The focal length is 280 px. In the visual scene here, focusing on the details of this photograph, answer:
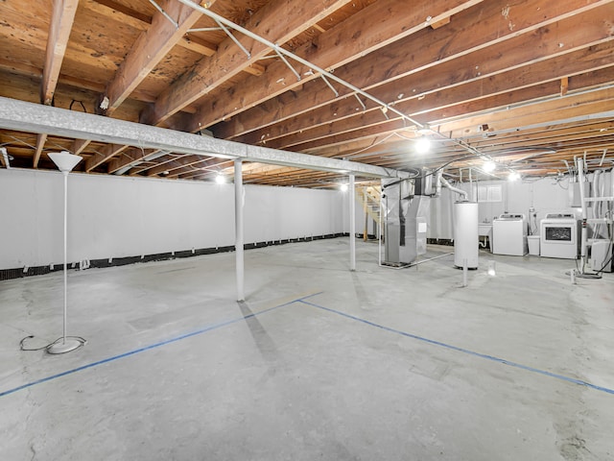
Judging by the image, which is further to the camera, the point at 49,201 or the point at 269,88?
the point at 49,201

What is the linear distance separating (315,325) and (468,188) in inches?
327

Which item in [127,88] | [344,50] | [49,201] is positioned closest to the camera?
[344,50]

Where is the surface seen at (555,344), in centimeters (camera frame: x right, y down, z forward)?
(217, 99, 248)

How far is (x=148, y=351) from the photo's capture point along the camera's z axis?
8.07ft

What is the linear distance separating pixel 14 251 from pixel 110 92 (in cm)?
505

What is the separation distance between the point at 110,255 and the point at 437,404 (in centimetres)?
715

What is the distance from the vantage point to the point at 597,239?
5.60m

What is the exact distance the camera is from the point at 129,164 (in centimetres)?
504

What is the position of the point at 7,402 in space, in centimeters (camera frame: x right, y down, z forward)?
(-191, 109, 181)

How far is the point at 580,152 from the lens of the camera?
193 inches

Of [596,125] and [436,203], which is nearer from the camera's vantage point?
[596,125]

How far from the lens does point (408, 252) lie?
19.4ft

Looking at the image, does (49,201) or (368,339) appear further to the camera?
(49,201)

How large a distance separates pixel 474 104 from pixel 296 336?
2932 millimetres

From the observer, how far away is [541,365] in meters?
2.15

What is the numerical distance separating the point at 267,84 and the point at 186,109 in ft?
4.32

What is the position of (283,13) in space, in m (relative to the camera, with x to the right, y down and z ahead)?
(-0.13, -1.18, 1.55)

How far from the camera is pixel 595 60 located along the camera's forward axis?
197 centimetres

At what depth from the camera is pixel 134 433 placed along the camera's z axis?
60.7 inches

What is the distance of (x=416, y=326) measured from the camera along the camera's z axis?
9.49 ft

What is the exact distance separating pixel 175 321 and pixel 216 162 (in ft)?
10.7

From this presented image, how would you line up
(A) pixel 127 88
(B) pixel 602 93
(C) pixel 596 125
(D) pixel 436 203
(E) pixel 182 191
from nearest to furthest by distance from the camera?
(A) pixel 127 88 → (B) pixel 602 93 → (C) pixel 596 125 → (E) pixel 182 191 → (D) pixel 436 203
